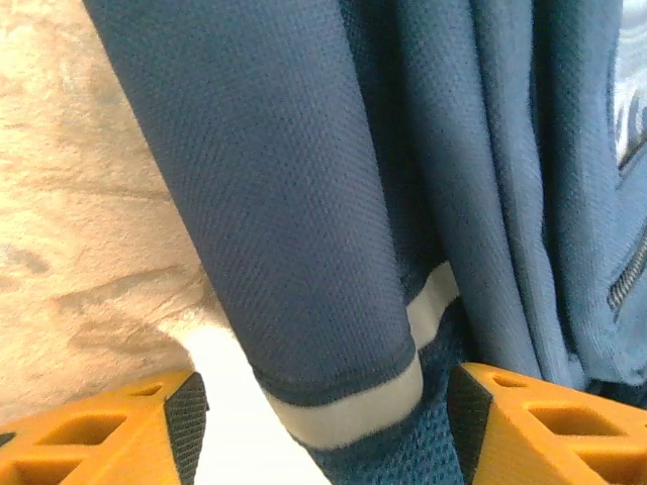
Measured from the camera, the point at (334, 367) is 73 mm away.
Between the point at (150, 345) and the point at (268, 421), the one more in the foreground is the point at (150, 345).
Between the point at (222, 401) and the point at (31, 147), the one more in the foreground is the point at (31, 147).
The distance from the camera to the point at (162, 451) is 72 mm.
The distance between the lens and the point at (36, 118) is 69 mm.
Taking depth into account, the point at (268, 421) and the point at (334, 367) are 49 mm apart.
